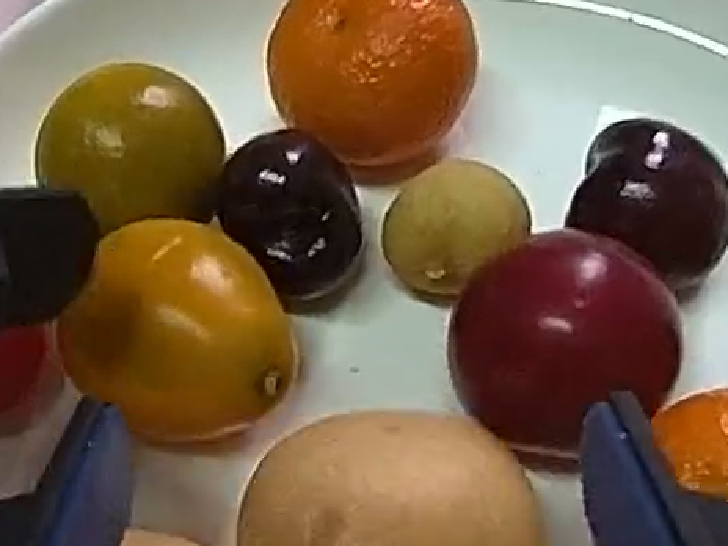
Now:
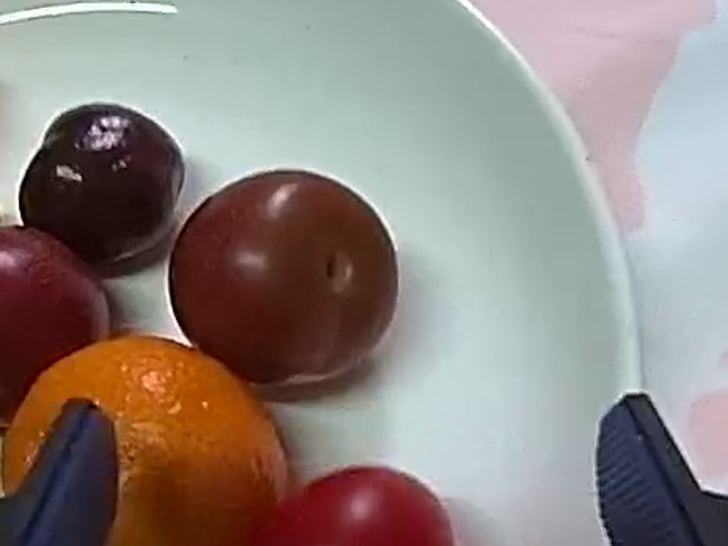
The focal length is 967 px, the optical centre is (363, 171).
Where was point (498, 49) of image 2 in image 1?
out of view
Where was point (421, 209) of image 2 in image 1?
out of view
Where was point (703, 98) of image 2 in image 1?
out of view
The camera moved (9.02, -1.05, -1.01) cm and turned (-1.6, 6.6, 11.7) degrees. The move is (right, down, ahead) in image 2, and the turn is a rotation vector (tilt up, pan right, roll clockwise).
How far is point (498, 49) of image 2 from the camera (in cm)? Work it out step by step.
Same point in image 1: out of view, so can't triangulate
Depth ≈ 19.5 cm
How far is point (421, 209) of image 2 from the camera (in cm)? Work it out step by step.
Same point in image 1: out of view, so can't triangulate
Depth ≈ 19.7 cm
